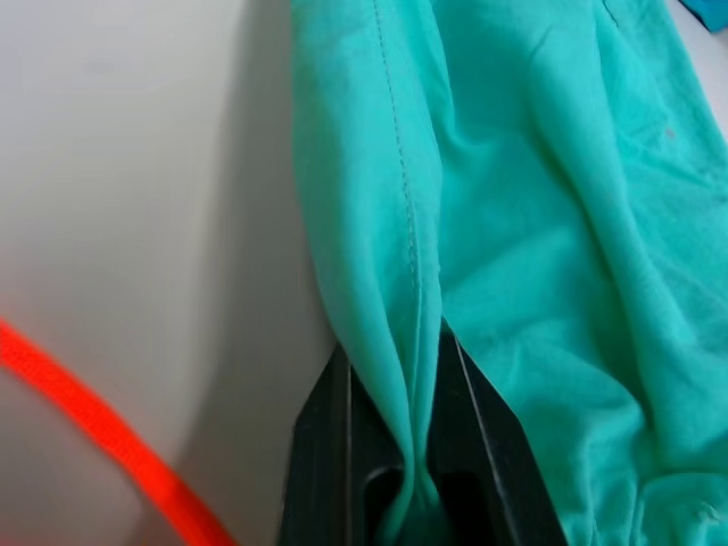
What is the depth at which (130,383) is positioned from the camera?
0.08m

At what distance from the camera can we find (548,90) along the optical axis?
0.416ft

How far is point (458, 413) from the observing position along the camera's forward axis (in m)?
0.06

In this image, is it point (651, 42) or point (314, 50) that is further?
point (651, 42)

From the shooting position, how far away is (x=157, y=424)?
76mm

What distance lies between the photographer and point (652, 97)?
185mm

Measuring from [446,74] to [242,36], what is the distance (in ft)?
0.18

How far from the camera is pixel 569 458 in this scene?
88 mm

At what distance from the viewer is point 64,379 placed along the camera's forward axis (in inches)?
2.89

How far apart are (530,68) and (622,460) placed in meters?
0.10

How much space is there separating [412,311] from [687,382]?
84mm

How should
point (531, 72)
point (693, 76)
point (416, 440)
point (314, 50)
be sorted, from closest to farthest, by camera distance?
point (416, 440) < point (314, 50) < point (531, 72) < point (693, 76)

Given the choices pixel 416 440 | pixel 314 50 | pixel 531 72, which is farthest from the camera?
pixel 531 72

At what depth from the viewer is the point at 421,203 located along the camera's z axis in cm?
8.3

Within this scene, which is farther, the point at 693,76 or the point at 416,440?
the point at 693,76

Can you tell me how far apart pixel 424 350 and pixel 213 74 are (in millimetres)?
87

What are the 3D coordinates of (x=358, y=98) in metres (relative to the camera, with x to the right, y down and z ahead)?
(-0.001, -0.032, 0.083)

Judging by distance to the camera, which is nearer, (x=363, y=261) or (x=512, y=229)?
(x=363, y=261)

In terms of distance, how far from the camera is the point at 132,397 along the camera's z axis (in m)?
0.08

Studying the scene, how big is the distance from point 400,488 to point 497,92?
4.36 inches

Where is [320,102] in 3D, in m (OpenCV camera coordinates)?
(-0.008, -0.031, 0.084)

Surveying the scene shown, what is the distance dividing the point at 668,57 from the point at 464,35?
139 millimetres

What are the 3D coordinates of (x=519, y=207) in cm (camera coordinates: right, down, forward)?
(4.1, -1.6, 11.9)
